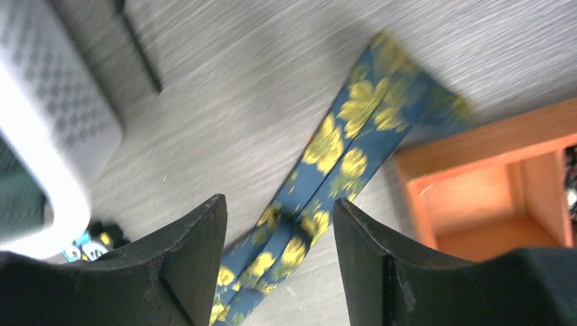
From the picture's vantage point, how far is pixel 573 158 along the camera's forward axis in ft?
0.653

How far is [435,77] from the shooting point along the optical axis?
0.701ft

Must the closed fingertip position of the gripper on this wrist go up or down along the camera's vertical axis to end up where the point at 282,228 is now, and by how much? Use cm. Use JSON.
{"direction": "down", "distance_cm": 3.5}

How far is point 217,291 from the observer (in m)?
0.316

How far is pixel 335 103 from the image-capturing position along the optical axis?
8.90 inches

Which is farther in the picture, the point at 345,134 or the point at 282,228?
the point at 282,228

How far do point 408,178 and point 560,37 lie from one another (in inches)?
5.39

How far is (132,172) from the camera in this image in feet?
0.904

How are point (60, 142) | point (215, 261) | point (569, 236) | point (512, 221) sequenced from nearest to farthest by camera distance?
point (215, 261)
point (60, 142)
point (569, 236)
point (512, 221)

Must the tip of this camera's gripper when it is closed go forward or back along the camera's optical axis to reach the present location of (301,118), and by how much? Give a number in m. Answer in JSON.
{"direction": "forward", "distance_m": 0.088}

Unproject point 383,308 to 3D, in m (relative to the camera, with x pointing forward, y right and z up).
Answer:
(0.075, 0.025, -0.036)

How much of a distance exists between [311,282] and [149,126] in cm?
22.0

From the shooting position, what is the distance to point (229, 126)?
24.6cm

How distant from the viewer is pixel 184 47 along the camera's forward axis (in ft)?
0.735

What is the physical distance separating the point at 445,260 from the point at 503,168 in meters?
0.215

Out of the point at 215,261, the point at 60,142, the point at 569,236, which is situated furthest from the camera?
the point at 569,236

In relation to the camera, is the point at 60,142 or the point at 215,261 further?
the point at 60,142

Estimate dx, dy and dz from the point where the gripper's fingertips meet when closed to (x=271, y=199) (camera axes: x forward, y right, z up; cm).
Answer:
(12.2, -0.9, -1.2)

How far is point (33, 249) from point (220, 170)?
13.7cm

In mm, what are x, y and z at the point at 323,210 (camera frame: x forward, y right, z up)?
(257, 34, -39)

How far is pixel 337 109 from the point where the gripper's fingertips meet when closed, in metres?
0.109

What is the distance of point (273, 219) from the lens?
0.884 feet

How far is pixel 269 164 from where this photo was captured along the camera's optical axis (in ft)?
0.843

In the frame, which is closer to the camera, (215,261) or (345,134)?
(215,261)

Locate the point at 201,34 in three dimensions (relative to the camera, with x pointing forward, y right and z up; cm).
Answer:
(21.9, -6.3, 9.9)

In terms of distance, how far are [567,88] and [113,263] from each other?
285mm

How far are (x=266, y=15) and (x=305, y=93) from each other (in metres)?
0.062
